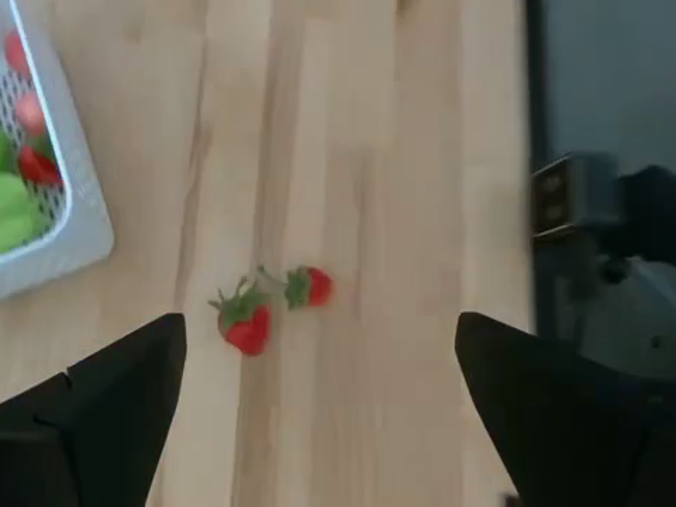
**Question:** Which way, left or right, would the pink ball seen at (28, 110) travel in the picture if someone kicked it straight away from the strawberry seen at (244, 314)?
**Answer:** left

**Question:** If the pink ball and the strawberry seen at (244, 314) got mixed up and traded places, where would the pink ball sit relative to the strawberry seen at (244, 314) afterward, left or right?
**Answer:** right

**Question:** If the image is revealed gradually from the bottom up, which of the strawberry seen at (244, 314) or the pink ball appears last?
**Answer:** the pink ball

